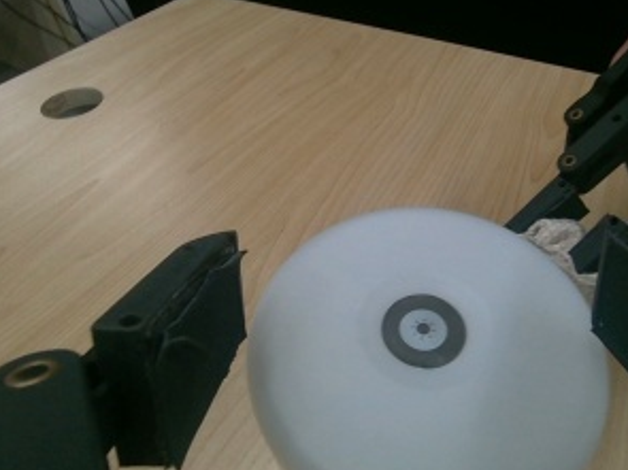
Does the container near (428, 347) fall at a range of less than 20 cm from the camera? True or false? true
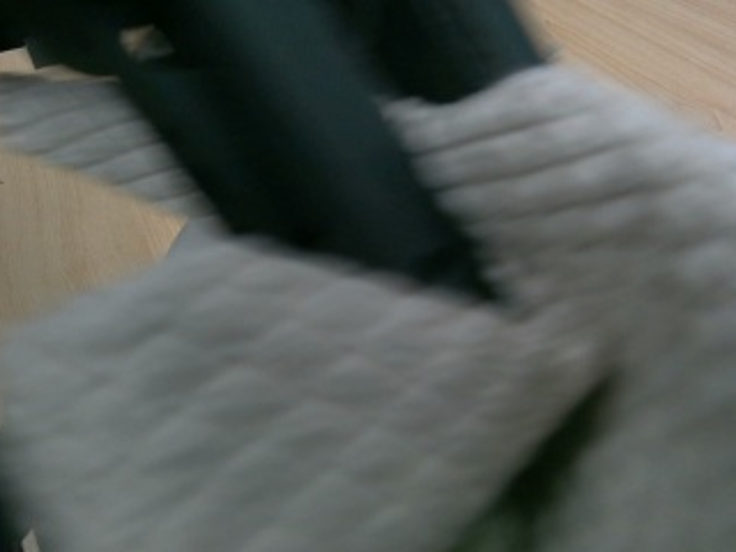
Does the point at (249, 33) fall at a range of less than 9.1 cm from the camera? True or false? true
